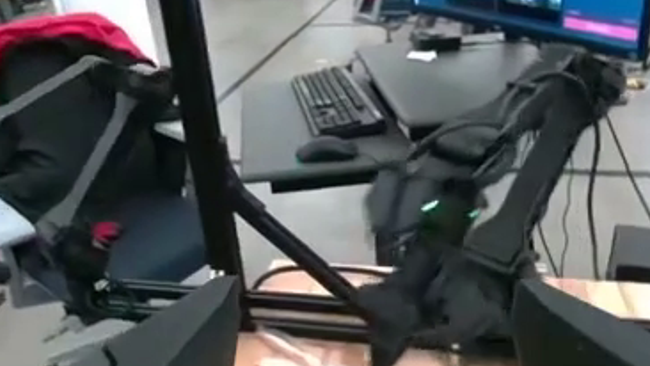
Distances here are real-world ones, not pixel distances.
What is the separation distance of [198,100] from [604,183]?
8.862 ft

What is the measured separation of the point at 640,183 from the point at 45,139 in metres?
2.67

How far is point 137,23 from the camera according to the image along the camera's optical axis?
14.274ft

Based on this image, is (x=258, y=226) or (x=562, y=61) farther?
(x=258, y=226)

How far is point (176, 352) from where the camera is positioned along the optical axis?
73 millimetres

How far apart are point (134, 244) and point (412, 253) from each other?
3.942ft

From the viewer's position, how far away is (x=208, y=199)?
0.72m

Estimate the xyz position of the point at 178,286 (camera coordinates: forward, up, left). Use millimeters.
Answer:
(887, -161, 228)

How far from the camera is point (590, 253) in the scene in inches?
93.45

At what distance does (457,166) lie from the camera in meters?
0.56

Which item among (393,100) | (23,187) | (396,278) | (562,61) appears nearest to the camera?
(396,278)

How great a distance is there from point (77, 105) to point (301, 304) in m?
1.09

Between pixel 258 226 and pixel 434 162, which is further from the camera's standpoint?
pixel 258 226

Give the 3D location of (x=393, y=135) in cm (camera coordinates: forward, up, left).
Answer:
(123.5, 10.0, -14.5)

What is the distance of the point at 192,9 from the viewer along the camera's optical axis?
2.053ft

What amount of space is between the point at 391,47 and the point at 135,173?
2.858ft

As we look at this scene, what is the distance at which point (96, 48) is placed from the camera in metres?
1.64

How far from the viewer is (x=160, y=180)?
6.121 feet

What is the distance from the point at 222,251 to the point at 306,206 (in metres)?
2.06

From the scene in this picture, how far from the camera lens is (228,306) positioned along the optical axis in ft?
0.31

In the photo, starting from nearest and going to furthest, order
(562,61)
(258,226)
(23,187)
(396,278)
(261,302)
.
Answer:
(396,278) → (562,61) → (258,226) → (261,302) → (23,187)

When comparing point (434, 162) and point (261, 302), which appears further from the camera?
point (261, 302)

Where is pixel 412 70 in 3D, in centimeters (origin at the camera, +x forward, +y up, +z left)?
(139.4, 27.0, -21.0)
